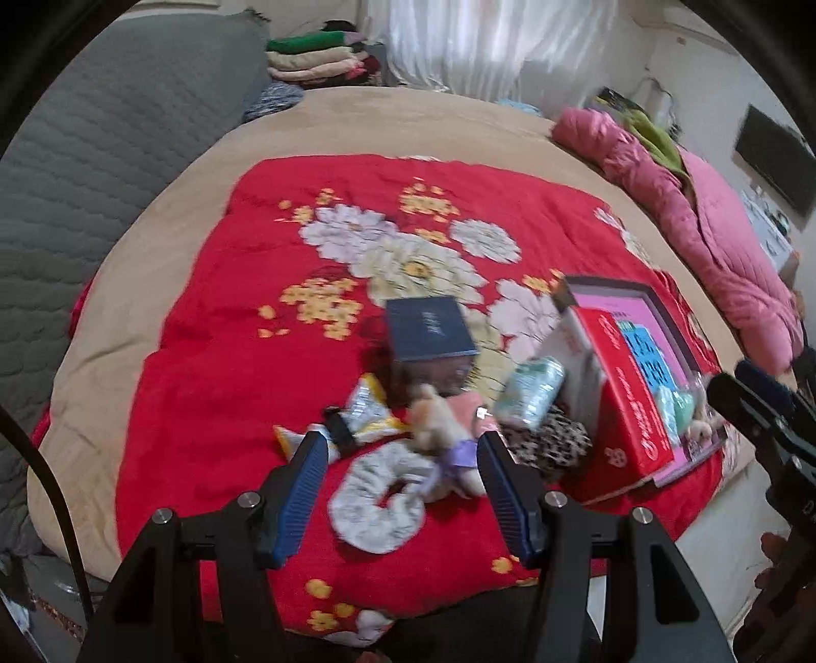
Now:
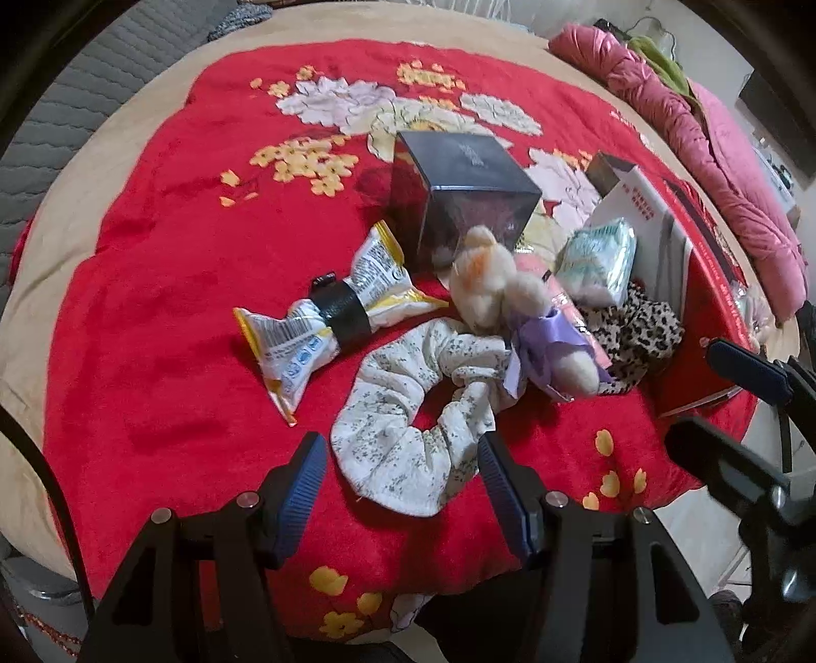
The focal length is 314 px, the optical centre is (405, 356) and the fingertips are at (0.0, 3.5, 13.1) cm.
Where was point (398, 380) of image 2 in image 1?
[371, 477]
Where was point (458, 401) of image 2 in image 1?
[400, 493]
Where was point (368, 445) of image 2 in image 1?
[349, 513]
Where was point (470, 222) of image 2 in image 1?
[427, 375]
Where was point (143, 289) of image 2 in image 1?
[204, 393]
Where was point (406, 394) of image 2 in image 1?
[375, 486]
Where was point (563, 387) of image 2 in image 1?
[466, 491]
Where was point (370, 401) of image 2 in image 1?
[352, 488]
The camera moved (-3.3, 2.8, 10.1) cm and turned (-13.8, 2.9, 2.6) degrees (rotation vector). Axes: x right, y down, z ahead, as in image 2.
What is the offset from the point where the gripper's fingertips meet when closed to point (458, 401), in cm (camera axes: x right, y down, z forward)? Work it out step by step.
In image 1: (400, 493)
Lens distortion: small
Without the rotation = (400, 493) rotated by (13.8, -2.9, -2.6) degrees = (389, 411)
Disparity in x = 389 - 458 = -69 px
Pixels from centre = 389 - 405 = -16 px
Depth = (focal length * move right - pixels from centre * move ahead) / disparity = (314 * (-3.3) - (-16) * 10.1) / (-69) = (-1036.2 - (-161.6)) / (-69) = -874.6 / (-69) = 12.7 cm
Right of the camera = (x - centre x) * depth / focal length = (458 - 405) * 12.7 / 314 = 2.1 cm
Down from the camera = (y - centre y) * depth / focal length = (401 - 356) * 12.7 / 314 = 1.8 cm
From the fingertips = (right, down, depth) - fingertips = (2.1, 1.8, 12.7) - (0.0, 3.5, 13.1) = (2.1, -1.7, -0.4) cm
Between the fingers? maybe
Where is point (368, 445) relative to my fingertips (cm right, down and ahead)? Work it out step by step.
In image 1: (349, 513)
Lens distortion: too large to triangulate
Depth by eye: about 13.1 cm
Right of the camera = (x - centre x) * depth / focal length = (368 - 405) * 13.1 / 314 = -1.5 cm
Down from the camera = (y - centre y) * depth / focal length = (445 - 356) * 13.1 / 314 = 3.7 cm
From the fingertips = (right, down, depth) - fingertips = (-1.5, 3.7, 13.1) - (0.0, 3.5, 13.1) = (-1.5, 0.2, 0.0) cm
Between the fingers? yes
